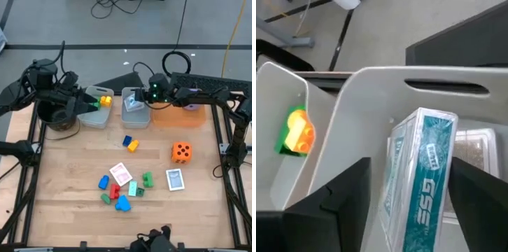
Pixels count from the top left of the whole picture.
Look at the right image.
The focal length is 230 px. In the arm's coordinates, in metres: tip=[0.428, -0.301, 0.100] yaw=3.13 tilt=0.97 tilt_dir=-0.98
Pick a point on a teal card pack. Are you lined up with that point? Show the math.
Teal card pack: at (422, 175)
Where the gripper would land if lowered straight down: (408, 165)
Gap right in the image ≈ 0.009 m
Gap up in the image ≈ -0.006 m
Image right, in the arm's axes = (cos(yaw), sin(yaw)) = (cos(3.13), sin(3.13)) = (-1.000, 0.012)
Image up, in the arm's axes = (-sin(yaw), cos(yaw)) = (-0.012, -1.000)
Move = gap right * image right + gap up * image up = 0.009 * (-1.000, 0.012) + (-0.006) * (-0.012, -1.000) = (-0.009, 0.006) m
Target = tip + move = (0.428, -0.301) + (-0.009, 0.006) = (0.419, -0.295) m
Distance to move = sqrt((-0.009)^2 + 0.006^2) = 0.011 m
Lined up (within 0.02 m)? 0.011 < 0.02, so yes
